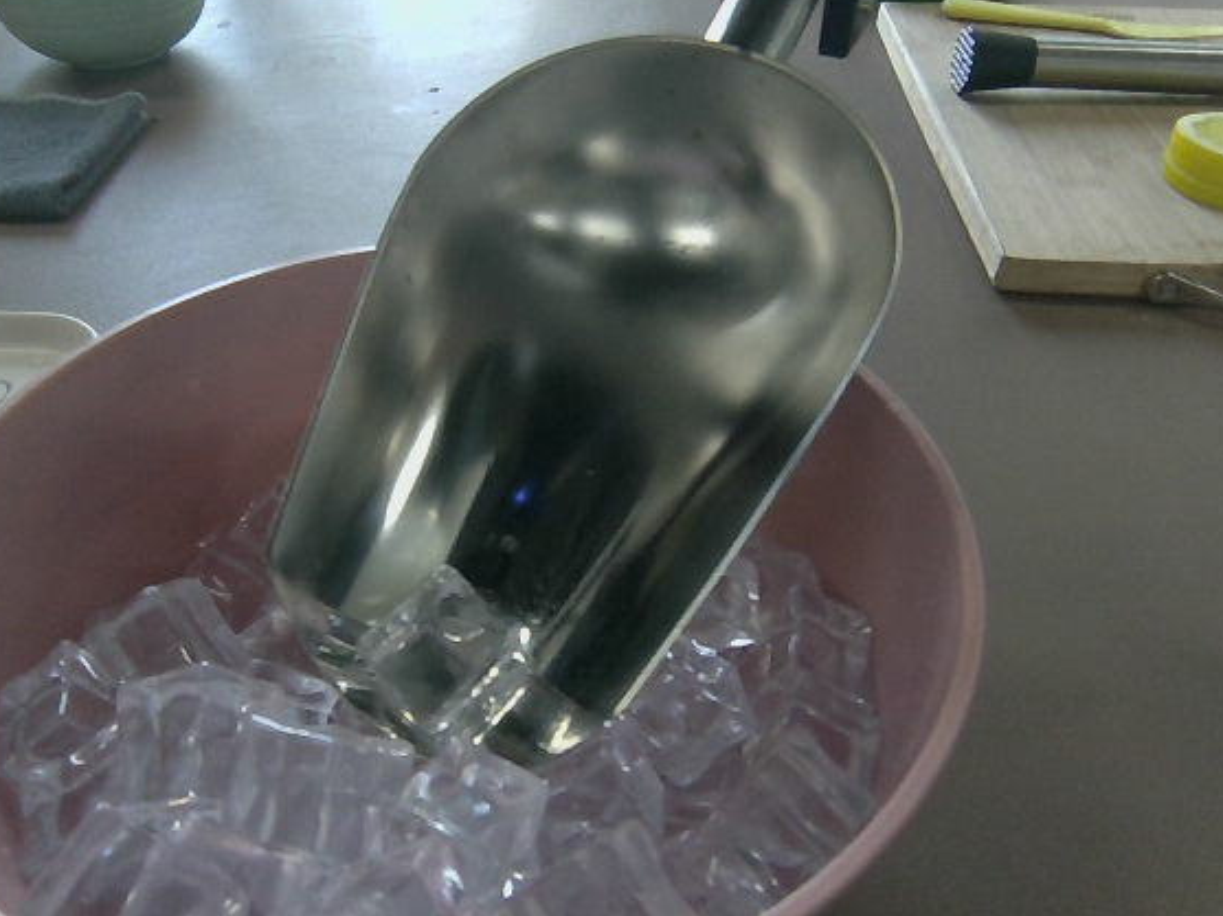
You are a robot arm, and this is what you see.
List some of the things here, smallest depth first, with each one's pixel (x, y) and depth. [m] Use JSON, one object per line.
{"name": "clear ice cube", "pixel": [446, 635], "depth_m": 0.199}
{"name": "clear ice cube", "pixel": [172, 624], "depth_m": 0.216}

